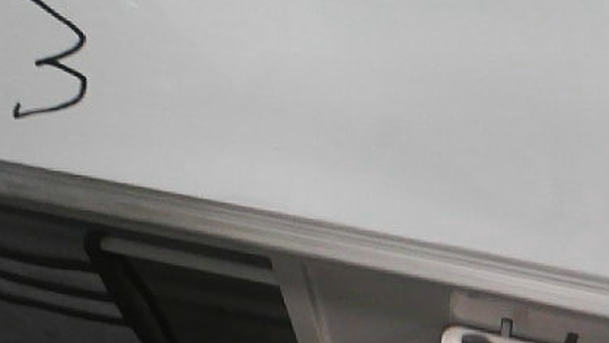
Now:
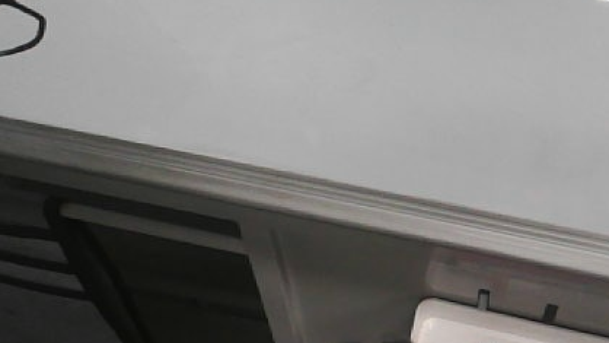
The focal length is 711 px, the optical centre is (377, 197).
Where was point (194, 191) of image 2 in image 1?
[230, 239]
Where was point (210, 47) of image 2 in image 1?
[244, 105]
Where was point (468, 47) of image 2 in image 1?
[488, 105]
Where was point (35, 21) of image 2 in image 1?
[77, 80]
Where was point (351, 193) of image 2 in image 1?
[379, 240]
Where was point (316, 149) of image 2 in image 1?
[345, 199]
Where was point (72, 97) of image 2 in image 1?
[114, 151]
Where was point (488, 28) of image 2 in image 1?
[507, 88]
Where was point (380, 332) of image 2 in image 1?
out of view
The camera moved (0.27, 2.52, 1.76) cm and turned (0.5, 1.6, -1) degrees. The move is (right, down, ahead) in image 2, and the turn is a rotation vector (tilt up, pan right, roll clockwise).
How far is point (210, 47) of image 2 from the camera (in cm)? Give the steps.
Match in image 1: (244, 105)
Lens distortion: small
With the camera's turn undone = (244, 105) rotated by (-0.5, -1.6, 1) degrees = (225, 108)
Shift in y = 108 - 47 = 61 px
Pixels from centre = 108 - 197 = -89 px
Depth = (focal length · move down - pixels from centre · move ahead) / shift = (711 · 2.52 - (-89) · 1.76) / 61 = (1791.72 - (-156.64)) / 61 = 1948.36 / 61 = 31.9 cm
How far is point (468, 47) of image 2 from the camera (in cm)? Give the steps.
Match in image 1: (488, 105)
Lens distortion: small
With the camera's turn undone = (488, 105) rotated by (-0.5, -1.6, 1) degrees = (469, 113)
Shift in y = 113 - 47 = 66 px
Pixels from centre = 113 - 197 = -84 px
Depth = (focal length · move down - pixels from centre · move ahead) / shift = (711 · 2.52 - (-84) · 1.76) / 66 = (1791.72 - (-147.84)) / 66 = 1939.56 / 66 = 29.4 cm
